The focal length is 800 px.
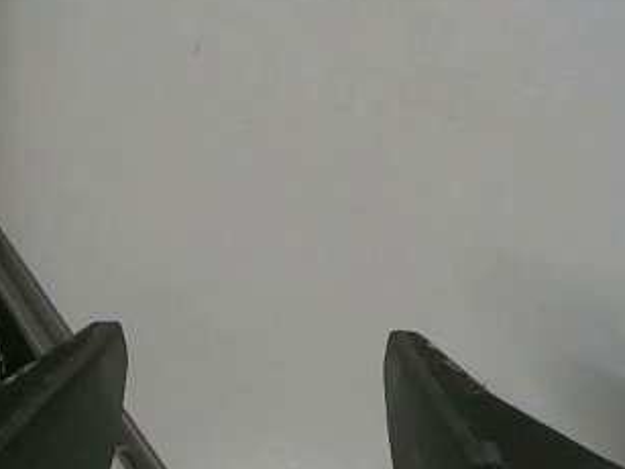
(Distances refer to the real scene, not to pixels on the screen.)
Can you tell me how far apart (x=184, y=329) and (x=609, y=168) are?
9.00 inches

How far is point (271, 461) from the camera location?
1.039 feet

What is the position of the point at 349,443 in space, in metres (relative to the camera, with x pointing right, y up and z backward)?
(0.013, -0.073, -0.278)

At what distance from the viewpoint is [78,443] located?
118mm

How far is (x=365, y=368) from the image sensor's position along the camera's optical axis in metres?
0.269

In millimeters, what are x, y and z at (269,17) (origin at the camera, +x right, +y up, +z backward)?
(-16, 81, -301)

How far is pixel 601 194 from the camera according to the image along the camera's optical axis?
0.195 meters

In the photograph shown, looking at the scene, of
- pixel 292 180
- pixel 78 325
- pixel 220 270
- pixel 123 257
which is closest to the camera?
pixel 292 180

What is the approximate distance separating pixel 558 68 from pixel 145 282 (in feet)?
0.840

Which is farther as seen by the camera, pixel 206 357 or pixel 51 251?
pixel 51 251

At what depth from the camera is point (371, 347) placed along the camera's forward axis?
0.870ft

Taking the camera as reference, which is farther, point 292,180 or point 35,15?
point 35,15

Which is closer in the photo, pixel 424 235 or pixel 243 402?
pixel 424 235

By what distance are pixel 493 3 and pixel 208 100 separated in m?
0.154

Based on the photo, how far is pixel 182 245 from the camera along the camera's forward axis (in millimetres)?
367

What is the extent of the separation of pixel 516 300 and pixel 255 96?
5.57 inches

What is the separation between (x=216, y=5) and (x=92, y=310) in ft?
0.688

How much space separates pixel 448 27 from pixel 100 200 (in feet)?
0.874

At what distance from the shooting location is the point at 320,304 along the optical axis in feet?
0.940

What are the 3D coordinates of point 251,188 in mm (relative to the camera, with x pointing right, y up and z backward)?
(-24, 18, -318)

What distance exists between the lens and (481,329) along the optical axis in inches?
8.92

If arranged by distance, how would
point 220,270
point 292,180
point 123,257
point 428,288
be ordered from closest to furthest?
1. point 428,288
2. point 292,180
3. point 220,270
4. point 123,257

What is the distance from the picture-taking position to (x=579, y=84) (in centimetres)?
19.8
